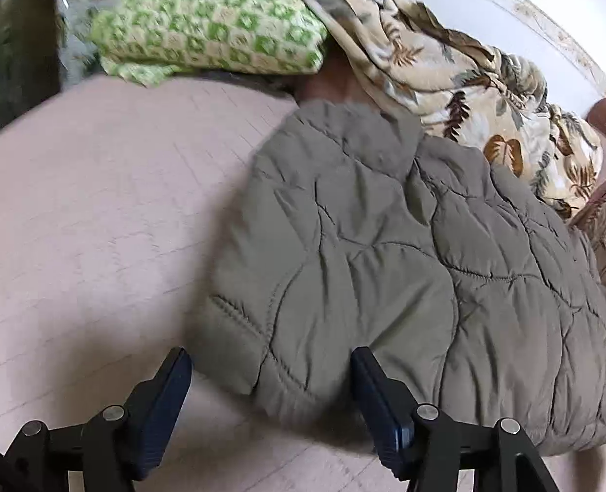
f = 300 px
**How much distance separates the camera from the spot at (x=290, y=231)? Reply in plain English.**
The depth is 155 millimeters.

**How much distance separates the camera from the spot at (x=122, y=66)? Reply in plain English.**
The depth is 498 millimeters.

**How much distance separates the camera from the spot at (x=375, y=82)? Reply in plain English.**
The depth is 513 millimeters.

